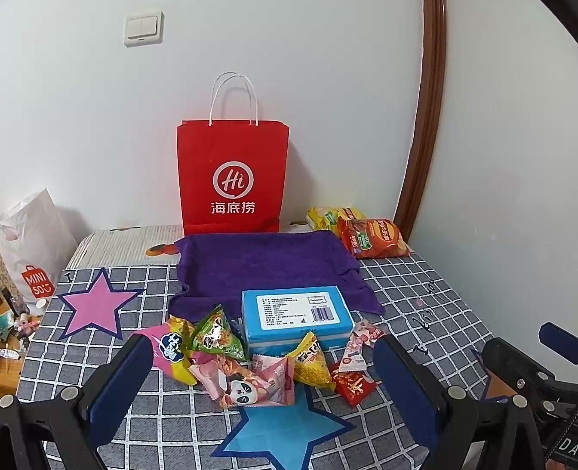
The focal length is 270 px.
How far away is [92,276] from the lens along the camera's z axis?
424 millimetres

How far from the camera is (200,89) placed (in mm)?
522

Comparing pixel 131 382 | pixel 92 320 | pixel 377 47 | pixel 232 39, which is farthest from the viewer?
pixel 377 47

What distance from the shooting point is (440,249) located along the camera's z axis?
744 millimetres

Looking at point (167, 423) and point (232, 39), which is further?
point (232, 39)

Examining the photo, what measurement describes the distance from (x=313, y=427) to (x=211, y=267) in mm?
359

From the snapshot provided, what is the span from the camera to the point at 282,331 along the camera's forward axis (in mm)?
337

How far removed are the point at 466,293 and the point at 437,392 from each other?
29.77 inches

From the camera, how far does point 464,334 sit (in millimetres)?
425

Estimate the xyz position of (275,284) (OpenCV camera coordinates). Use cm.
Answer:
(-2.5, 9.3, 49.5)

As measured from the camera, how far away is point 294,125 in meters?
0.639

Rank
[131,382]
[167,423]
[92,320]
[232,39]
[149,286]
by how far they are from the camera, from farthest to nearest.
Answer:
[232,39]
[149,286]
[92,320]
[167,423]
[131,382]

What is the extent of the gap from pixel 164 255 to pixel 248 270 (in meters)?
0.195

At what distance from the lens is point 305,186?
0.734 m

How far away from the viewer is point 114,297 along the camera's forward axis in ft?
1.305

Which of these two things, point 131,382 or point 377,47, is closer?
point 131,382

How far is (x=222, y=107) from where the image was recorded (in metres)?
0.562

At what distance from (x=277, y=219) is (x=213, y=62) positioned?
0.409m

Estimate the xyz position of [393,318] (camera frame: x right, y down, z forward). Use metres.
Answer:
(0.199, 0.151, 0.452)

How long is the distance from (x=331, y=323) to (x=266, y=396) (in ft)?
0.467

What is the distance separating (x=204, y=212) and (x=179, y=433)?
0.442m

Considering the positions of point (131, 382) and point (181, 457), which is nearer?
point (131, 382)

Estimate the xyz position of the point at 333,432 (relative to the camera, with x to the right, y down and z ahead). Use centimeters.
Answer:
(6.1, 23.9, 25.6)
